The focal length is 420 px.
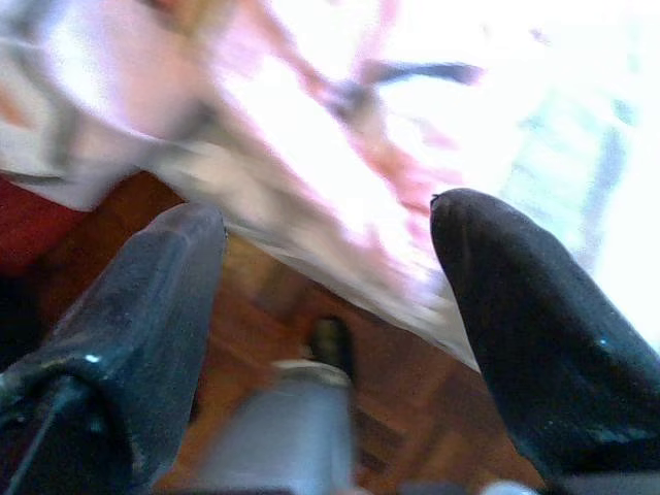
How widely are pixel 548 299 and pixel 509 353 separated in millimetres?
15

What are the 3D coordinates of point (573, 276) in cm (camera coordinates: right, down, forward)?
(3.8, 0.5, 6.2)

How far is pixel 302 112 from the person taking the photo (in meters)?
0.216

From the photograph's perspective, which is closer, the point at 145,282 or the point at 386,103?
the point at 145,282

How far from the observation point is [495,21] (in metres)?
0.217

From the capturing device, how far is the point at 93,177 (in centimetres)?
27.5

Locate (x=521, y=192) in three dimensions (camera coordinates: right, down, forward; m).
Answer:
(0.114, -0.029, 0.235)

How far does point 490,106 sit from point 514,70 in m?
0.024

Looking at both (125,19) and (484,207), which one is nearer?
(484,207)

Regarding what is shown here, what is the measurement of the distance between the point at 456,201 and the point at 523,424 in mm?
47

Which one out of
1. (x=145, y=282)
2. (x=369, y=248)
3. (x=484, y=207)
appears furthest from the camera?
(x=369, y=248)

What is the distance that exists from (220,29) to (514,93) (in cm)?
15.9

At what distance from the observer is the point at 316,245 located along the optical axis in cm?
28.0

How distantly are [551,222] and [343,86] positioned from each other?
0.140 meters

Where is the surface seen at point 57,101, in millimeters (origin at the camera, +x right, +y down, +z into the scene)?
(-152, -81, 235)

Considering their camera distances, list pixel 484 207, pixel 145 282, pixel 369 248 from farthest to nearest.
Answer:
pixel 369 248 → pixel 484 207 → pixel 145 282

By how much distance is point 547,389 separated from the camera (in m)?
0.063

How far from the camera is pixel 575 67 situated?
22.8 centimetres

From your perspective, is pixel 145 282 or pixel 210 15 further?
pixel 210 15

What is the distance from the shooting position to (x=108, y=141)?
0.248 m

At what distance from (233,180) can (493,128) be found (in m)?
0.163

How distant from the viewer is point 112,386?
0.178 feet

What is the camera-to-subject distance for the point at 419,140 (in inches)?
8.77
